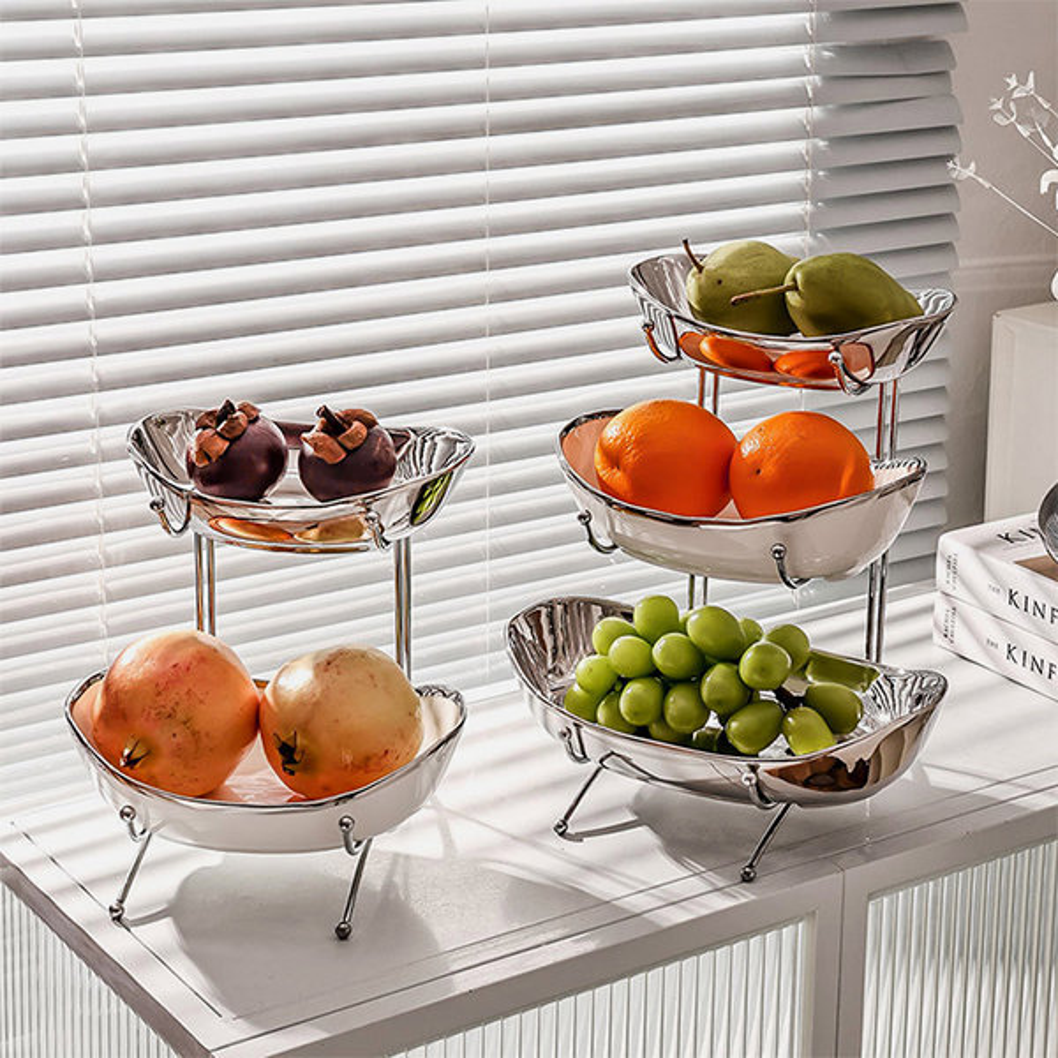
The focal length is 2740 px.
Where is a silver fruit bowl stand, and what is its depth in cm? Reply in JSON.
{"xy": [284, 531], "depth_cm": 162.8}
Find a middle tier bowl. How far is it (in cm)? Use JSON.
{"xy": [745, 538], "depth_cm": 167.8}
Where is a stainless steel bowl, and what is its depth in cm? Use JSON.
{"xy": [718, 773], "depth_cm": 166.6}
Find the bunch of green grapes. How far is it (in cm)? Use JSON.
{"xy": [715, 681], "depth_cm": 167.2}
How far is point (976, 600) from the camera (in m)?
1.994
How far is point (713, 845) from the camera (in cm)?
172.0
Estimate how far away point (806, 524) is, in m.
1.667
